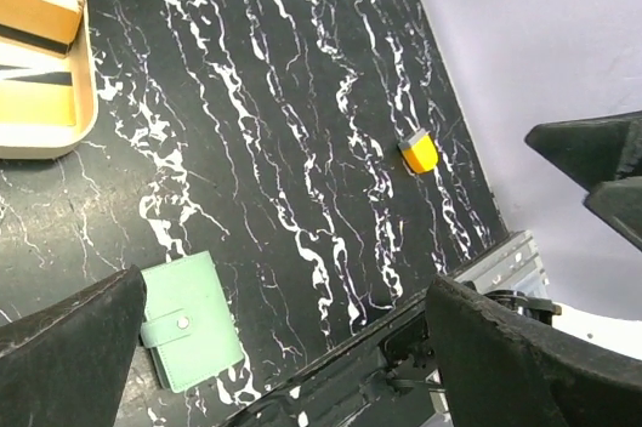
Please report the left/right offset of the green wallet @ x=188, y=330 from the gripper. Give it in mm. left 84
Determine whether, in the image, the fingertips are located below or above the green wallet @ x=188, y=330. above
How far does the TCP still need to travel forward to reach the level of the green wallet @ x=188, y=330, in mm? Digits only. 107
